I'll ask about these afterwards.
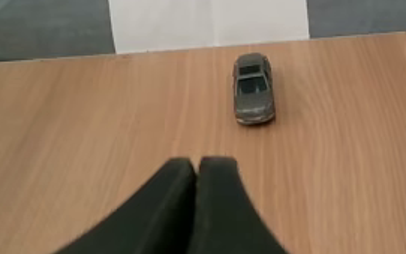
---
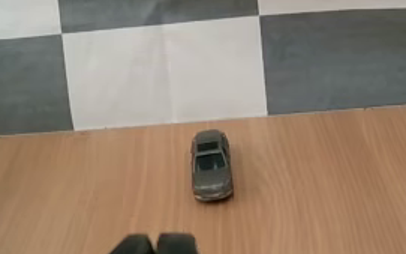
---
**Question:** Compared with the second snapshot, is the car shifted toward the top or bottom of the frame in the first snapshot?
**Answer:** Top

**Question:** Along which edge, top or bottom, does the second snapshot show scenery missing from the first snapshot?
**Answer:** Top

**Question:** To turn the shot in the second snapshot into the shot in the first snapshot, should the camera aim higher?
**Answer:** No

